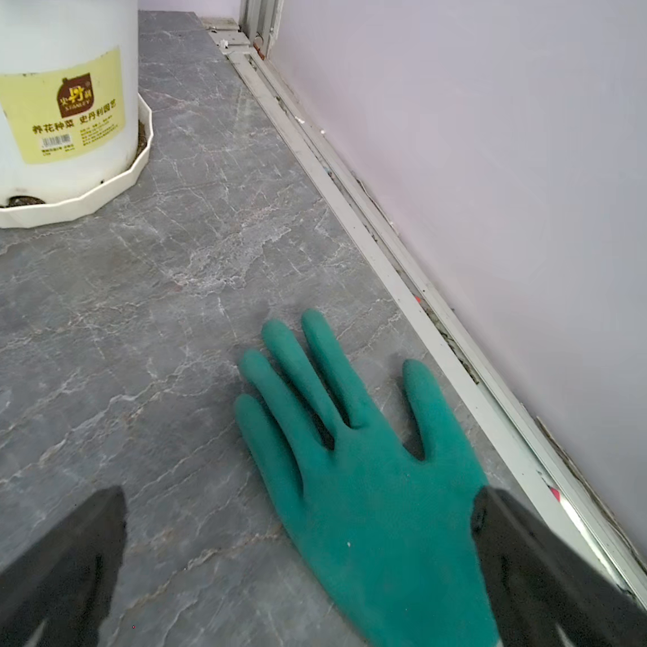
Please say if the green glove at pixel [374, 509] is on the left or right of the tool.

right

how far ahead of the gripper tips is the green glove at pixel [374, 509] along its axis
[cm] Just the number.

6.1

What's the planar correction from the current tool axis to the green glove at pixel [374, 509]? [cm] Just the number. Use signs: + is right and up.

(3.8, -7.8)

